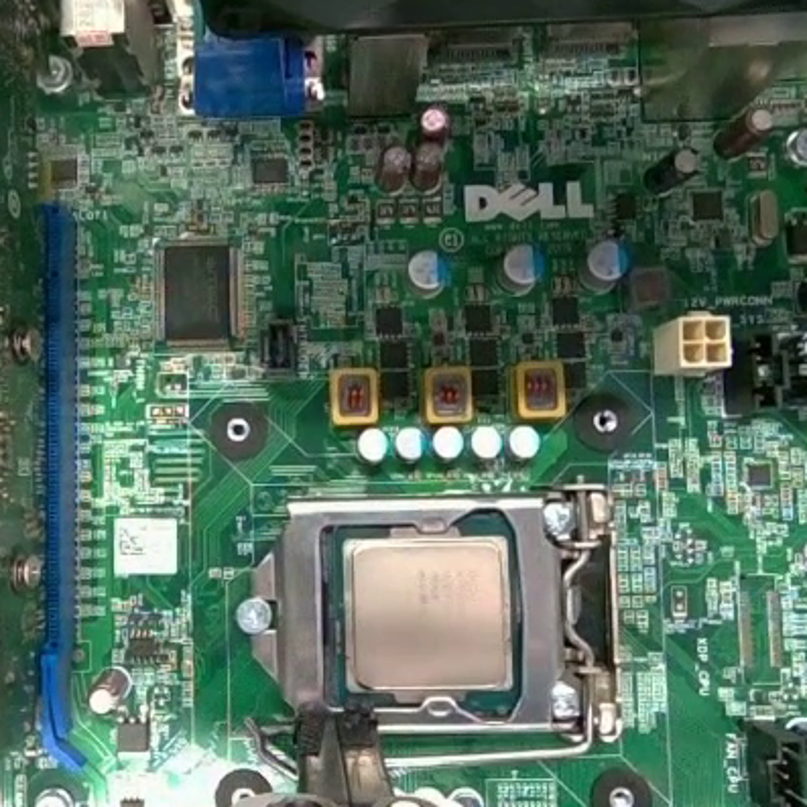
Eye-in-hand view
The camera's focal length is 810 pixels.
will need to grip the small square silver-topped cpu, how wide is it
Around 3.2 cm
